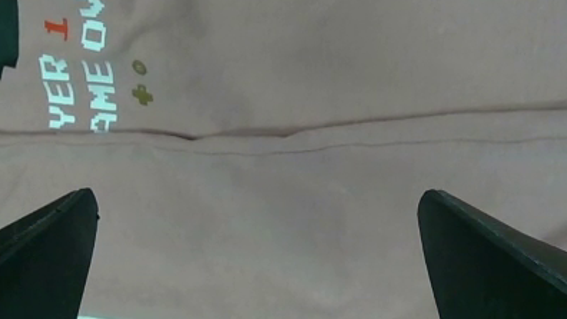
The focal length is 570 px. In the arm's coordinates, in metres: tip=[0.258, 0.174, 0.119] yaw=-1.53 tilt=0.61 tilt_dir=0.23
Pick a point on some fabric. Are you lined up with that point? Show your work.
Fabric: at (261, 13)
Where the gripper would land if lowered vertically: (290, 110)
Error right in the picture ~ -0.012 m
Error up in the picture ~ 0.044 m
Picture right, in the arm's axes = (cos(yaw), sin(yaw)) = (cos(-1.53), sin(-1.53)) = (0.041, -0.999)
Picture up, in the arm's axes = (-sin(yaw), cos(yaw)) = (0.999, 0.041)
Move = error right * picture right + error up * picture up = -0.012 * (0.041, -0.999) + 0.044 * (0.999, 0.041) = (0.043, 0.014) m
Goal = tip + move = (0.258, 0.174) + (0.043, 0.014) = (0.301, 0.188) m
Distance to move = sqrt(0.043**2 + 0.014**2) = 0.045 m
Lined up (within 0.02 m)? 0.045 >= 0.02, so no
